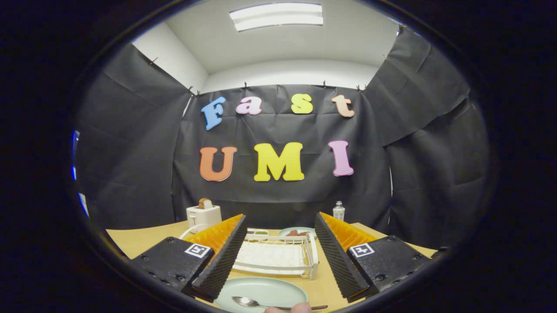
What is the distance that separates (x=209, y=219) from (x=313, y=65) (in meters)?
2.228

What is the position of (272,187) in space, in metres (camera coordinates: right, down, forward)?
(-0.068, 0.217, 0.949)

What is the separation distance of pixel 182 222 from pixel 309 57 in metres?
2.716

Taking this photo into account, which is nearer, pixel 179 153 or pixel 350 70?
pixel 179 153

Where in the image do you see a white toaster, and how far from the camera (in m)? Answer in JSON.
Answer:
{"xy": [204, 215], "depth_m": 0.544}

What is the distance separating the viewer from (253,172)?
97.8cm

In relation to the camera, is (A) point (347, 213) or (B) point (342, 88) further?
(B) point (342, 88)

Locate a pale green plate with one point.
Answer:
(261, 290)

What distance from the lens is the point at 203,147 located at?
1027mm

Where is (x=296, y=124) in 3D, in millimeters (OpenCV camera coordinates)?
(108, -319, 1078)

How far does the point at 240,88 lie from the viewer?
1.189m

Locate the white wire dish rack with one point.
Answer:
(278,256)

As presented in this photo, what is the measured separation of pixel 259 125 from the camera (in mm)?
1077

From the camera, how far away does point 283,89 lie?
1182mm

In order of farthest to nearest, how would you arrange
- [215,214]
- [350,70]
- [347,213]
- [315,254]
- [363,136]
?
[350,70] > [363,136] > [347,213] > [215,214] > [315,254]

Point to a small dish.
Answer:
(258, 233)

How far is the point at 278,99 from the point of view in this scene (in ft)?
3.763

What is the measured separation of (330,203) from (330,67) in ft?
6.390

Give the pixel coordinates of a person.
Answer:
[300, 308]

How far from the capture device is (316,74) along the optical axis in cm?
140.6

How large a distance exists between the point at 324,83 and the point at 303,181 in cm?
114.6

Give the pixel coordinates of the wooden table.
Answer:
(147,241)

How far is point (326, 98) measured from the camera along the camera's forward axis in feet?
3.763
